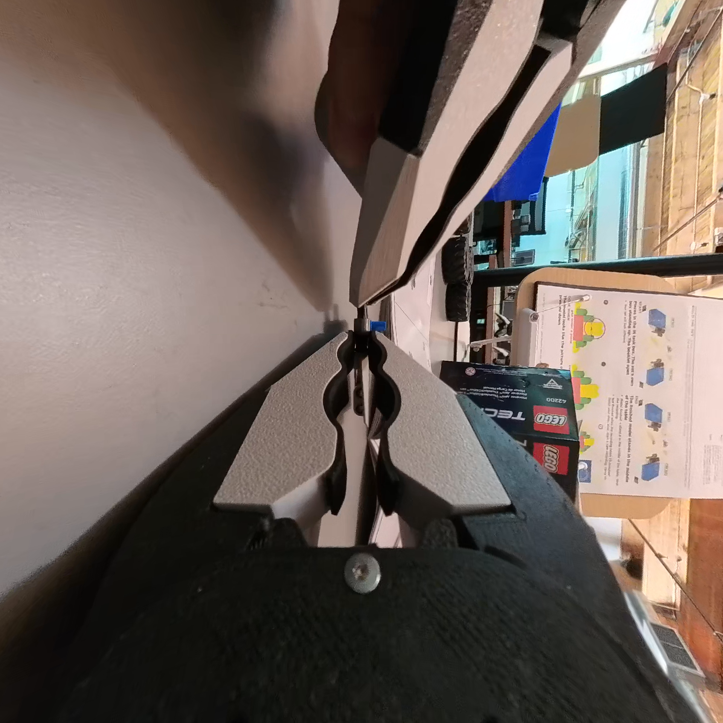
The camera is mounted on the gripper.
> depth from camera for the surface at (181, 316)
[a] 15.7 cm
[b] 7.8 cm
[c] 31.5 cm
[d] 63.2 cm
b
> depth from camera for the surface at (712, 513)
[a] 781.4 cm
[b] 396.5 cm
b
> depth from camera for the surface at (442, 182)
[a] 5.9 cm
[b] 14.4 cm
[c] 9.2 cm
c
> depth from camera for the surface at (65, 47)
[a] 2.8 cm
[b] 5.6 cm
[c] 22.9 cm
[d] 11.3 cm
b
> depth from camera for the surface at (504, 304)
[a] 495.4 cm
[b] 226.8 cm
b
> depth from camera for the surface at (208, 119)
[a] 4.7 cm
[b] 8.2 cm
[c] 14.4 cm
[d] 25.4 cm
b
